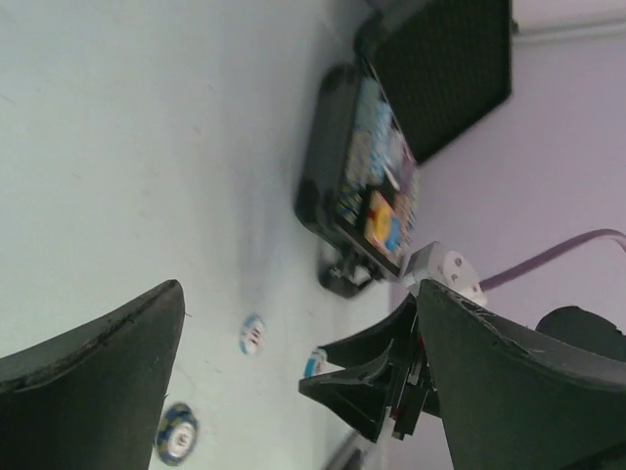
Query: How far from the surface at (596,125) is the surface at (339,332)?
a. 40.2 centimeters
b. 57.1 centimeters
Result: b. 57.1 centimeters
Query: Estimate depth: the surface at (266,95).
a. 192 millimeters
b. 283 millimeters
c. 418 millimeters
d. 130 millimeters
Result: c. 418 millimeters
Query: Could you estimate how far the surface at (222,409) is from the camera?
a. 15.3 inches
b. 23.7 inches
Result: a. 15.3 inches
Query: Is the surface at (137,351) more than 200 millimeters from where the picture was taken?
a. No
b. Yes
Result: a. No
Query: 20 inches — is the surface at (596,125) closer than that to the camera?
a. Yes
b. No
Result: b. No
